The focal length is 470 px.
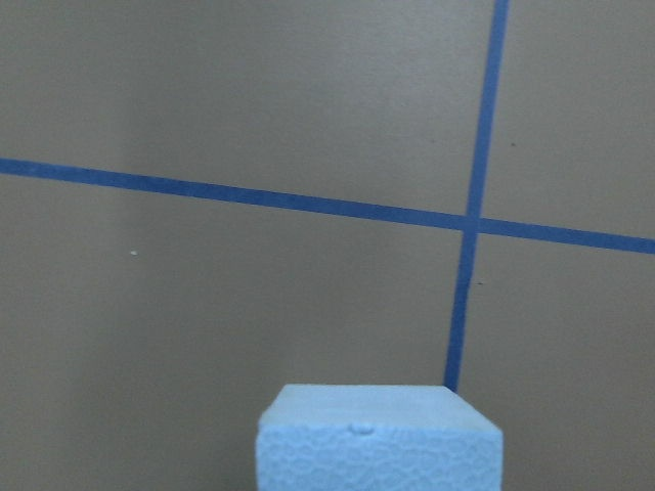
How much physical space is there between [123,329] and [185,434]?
0.076 meters

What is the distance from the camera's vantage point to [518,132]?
0.319 meters

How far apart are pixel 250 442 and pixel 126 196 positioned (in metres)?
0.174

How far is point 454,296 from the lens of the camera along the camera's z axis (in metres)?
0.310

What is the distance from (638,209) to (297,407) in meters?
0.292

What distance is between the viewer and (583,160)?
1.049ft

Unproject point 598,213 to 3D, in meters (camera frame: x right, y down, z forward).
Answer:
(0.183, -0.021, 0.318)

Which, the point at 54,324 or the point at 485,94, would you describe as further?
the point at 485,94

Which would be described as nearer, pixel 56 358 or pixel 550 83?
pixel 56 358

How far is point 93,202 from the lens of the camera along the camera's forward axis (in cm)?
30.0

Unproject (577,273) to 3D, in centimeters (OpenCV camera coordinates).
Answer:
(16.7, 2.0, 31.5)

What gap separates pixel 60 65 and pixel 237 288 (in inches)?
7.24

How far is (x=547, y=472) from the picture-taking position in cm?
30.6

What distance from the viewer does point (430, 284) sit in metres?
0.309

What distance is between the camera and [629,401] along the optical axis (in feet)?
1.023

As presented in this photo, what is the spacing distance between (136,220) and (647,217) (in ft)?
1.114

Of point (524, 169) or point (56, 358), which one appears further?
point (524, 169)

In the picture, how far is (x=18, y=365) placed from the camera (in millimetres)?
293

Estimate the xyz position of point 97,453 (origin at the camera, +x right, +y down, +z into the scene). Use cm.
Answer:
(-14.3, 13.0, 29.2)

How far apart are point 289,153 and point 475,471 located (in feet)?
0.746

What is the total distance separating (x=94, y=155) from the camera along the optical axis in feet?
0.990
